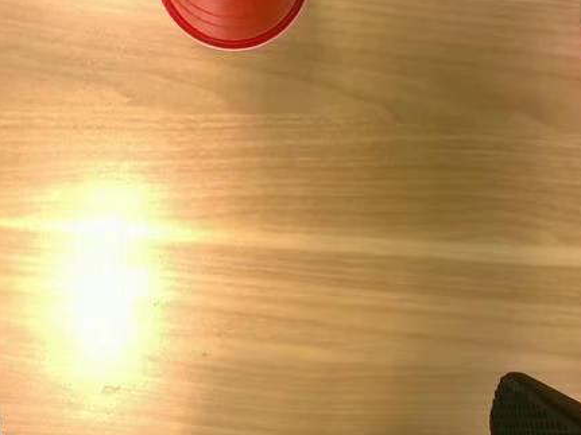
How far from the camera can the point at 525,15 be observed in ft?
1.143

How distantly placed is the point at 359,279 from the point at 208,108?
150 mm

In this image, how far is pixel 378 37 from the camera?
0.339m

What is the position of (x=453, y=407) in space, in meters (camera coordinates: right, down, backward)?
(0.114, 0.134, -0.378)

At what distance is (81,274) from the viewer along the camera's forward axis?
336 millimetres

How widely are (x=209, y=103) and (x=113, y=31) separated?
73mm

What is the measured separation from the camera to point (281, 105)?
0.338m

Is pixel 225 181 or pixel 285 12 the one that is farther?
pixel 225 181

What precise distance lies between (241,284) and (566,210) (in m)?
0.222

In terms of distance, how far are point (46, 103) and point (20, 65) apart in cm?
2.8

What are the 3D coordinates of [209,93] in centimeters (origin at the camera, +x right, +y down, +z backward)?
(-5.1, -7.8, -33.1)

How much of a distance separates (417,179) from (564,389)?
186 mm

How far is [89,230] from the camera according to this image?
333 millimetres

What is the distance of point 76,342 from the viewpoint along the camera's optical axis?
342mm

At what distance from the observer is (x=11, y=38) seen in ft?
1.024

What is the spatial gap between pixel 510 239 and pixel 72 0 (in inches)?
12.65

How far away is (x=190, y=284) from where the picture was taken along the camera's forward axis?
1.134ft

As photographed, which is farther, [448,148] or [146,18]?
[448,148]

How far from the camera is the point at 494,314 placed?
0.372 meters

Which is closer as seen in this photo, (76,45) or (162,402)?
(76,45)

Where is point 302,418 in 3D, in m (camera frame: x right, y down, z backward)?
(0.008, 0.140, -0.366)
